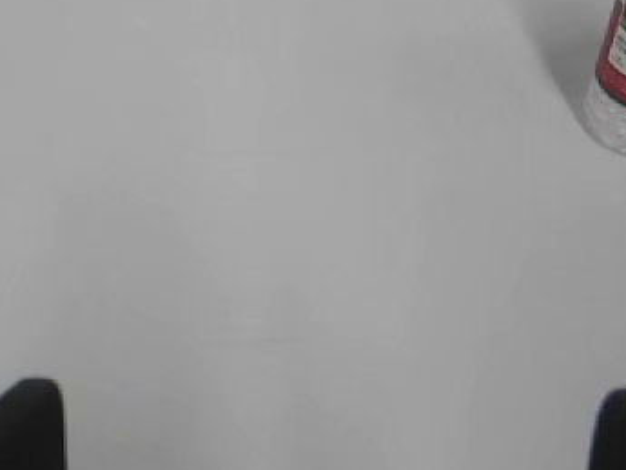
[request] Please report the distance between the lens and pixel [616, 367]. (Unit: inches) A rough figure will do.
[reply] 16 in.
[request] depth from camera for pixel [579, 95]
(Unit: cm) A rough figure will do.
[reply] 52 cm.
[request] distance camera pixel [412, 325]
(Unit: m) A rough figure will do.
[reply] 0.42 m.
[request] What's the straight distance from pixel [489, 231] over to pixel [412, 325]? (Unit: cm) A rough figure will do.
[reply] 7 cm.
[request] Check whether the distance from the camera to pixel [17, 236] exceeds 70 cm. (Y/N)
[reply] N.
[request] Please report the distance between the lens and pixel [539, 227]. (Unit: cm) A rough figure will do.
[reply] 46 cm.
